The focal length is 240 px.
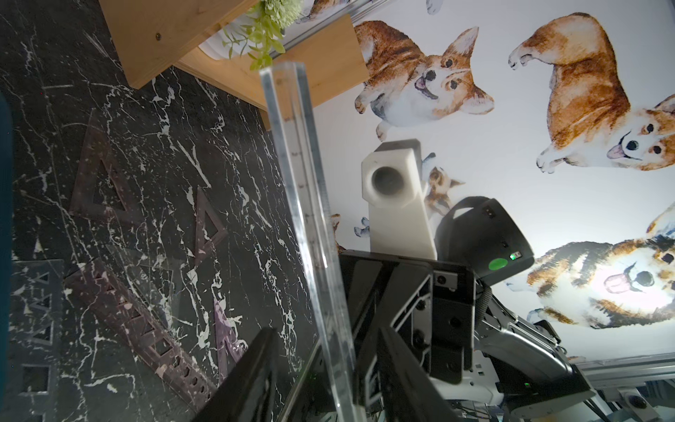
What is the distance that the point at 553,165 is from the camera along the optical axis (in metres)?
0.590

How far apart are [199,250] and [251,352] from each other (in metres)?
0.306

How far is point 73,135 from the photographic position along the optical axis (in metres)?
0.239

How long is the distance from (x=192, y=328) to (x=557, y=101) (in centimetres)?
87.1

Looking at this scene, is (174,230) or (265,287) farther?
(265,287)

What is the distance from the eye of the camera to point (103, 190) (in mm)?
249

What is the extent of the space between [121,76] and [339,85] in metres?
0.426

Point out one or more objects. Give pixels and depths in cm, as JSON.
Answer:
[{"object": "tinted ruler", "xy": [146, 329], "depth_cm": 24.7}, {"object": "set squares", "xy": [90, 164], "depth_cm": 24.5}]

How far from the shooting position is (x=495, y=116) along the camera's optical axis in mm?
617

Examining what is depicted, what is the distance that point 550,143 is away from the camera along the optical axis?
58.9cm

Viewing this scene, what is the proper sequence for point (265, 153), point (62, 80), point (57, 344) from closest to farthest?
point (57, 344), point (62, 80), point (265, 153)

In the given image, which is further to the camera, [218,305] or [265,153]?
[265,153]

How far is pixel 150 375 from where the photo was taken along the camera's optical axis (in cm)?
23.9

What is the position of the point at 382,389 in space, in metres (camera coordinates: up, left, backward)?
(-0.065, -0.020, -0.089)

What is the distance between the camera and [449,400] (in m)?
0.310

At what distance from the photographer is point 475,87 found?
2.046ft

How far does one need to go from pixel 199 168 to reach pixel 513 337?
481mm

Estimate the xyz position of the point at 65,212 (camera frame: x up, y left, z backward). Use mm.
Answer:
(-5, 242, -216)
